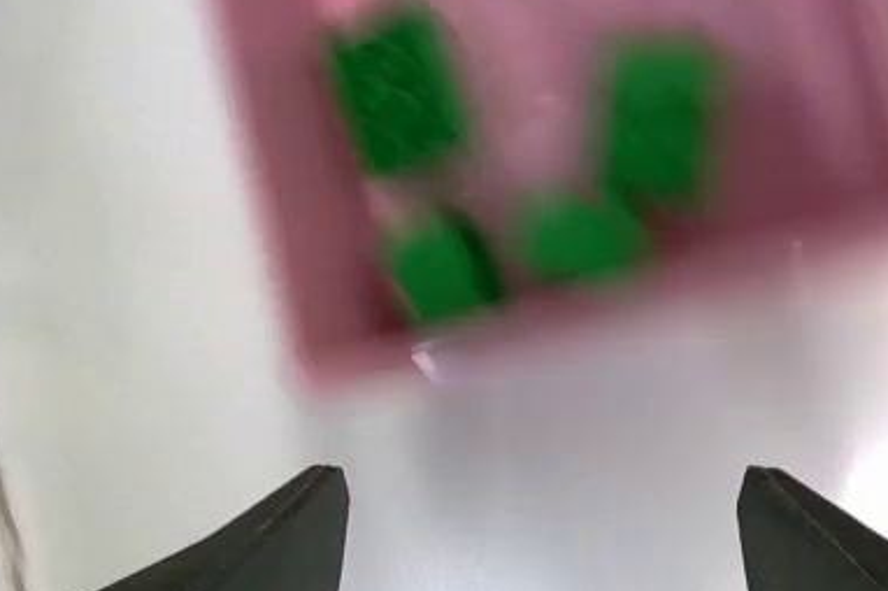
Prompt: The length of the block at <663, 80> is what?
Response: 4.9 centimetres

Prompt: With the gripper opened to 1.4 centimetres, will the block at <663, 80> fit between the fingers? Answer yes or no.
Response: no

Prompt: Jaw opening for the small green lego at <394, 73>?
Response: 3.4 centimetres

Prompt: Could a parallel gripper set to 5 centimetres close around the green brick at <440, 261>? Answer yes or no.
Response: yes

